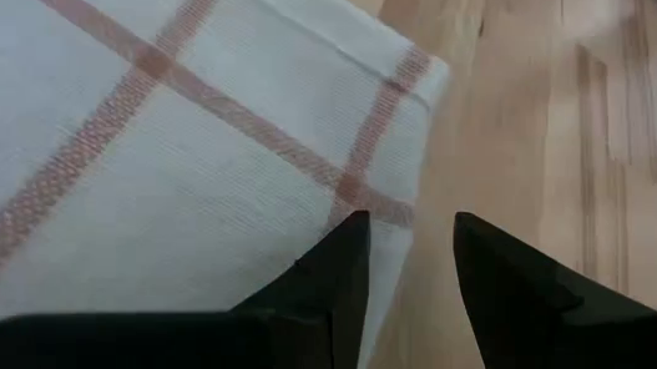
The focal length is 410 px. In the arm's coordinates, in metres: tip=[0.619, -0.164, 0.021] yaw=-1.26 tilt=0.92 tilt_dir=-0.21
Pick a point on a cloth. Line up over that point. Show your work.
Cloth: pixel (205, 104)
Going straight down, the gripper lands at: (384, 245)
Gap right in the image ~ -0.056 m
Gap up in the image ~ 0.032 m
Image right, in the arm's axes = (cos(yaw), sin(yaw)) = (cos(-1.26), sin(-1.26)) = (0.306, -0.952)
Image up, in the arm's axes = (-sin(yaw), cos(yaw)) = (0.952, 0.306)
Move = gap right * image right + gap up * image up = -0.056 * (0.306, -0.952) + 0.032 * (0.952, 0.306) = (0.013, 0.063) m
Goal = tip + move = (0.619, -0.164) + (0.013, 0.063) = (0.632, -0.101) m
Length of the move = sqrt(0.013**2 + 0.063**2) = 0.064 m
Already lined up (within 0.02 m)? 0.064 >= 0.02, so no
